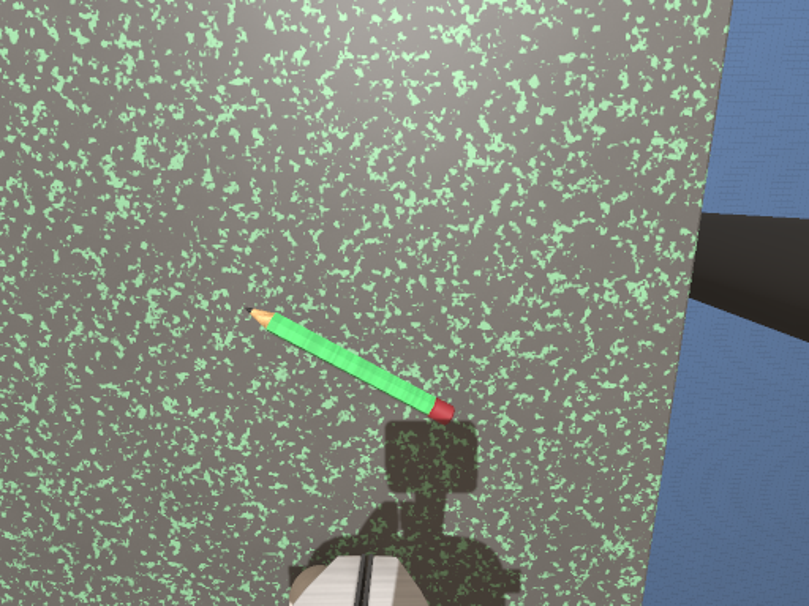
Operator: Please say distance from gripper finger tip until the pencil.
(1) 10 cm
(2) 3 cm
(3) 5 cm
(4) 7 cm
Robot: 1
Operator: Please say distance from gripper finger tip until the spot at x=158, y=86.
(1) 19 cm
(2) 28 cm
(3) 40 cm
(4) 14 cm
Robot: 1
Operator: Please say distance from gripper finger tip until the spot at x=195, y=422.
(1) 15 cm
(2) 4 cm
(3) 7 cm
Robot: 1
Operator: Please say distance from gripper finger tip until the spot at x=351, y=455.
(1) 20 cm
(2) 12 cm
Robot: 2
